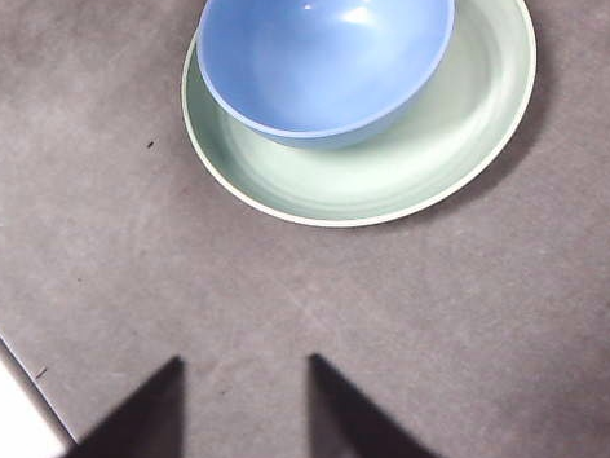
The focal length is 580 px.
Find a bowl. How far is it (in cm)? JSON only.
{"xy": [326, 26], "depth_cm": 36.4}
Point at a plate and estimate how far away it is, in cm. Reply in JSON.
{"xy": [383, 179], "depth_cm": 33.1}
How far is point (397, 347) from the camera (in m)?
0.31
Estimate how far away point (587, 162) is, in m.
0.31
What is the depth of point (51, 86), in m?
0.43
